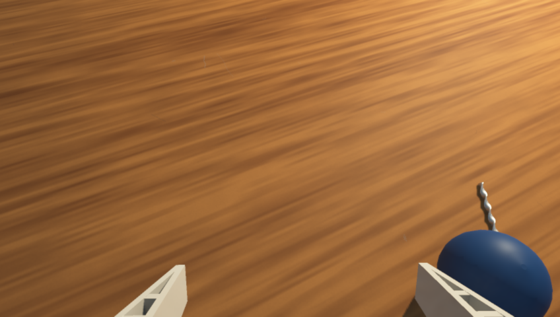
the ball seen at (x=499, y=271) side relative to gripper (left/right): Right
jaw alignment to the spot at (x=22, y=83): 192 millimeters left, 75 millimeters up
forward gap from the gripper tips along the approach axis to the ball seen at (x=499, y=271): 10 millimeters
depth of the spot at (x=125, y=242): 158 millimeters
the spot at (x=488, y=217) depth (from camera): 174 millimeters
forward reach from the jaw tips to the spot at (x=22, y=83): 129 millimeters
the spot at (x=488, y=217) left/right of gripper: Right
